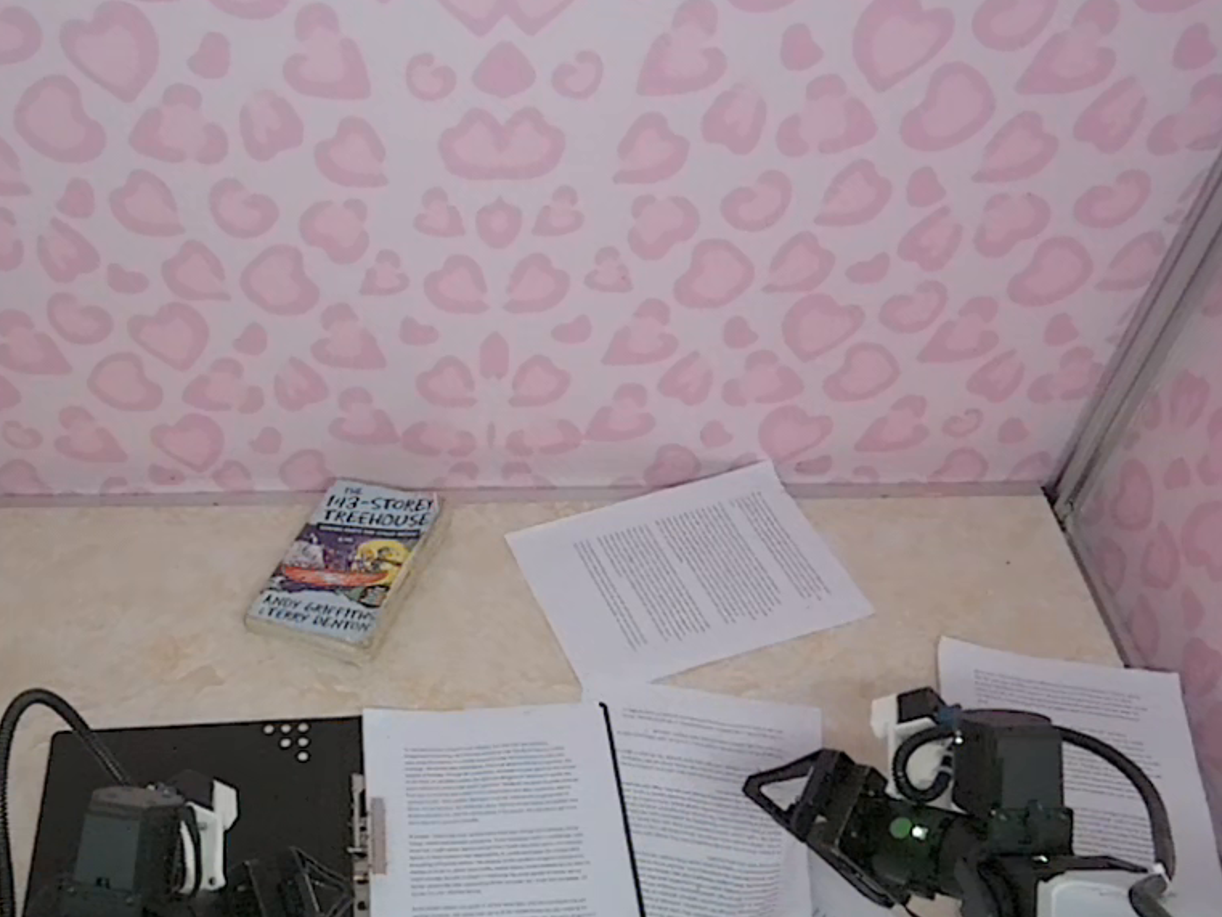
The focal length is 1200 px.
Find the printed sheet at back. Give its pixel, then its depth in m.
(713, 566), 1.181 m
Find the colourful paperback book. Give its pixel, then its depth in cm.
(338, 577), 113.3 cm
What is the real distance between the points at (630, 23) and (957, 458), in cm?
59.4
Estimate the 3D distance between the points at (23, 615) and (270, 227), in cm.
43.7
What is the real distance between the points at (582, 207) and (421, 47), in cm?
19.3
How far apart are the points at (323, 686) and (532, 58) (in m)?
0.55
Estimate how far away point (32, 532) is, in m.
1.22
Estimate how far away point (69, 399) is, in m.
1.18
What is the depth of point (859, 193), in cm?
102.2
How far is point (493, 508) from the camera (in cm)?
122.2
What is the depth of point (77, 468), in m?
1.24
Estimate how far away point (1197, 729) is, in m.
1.06
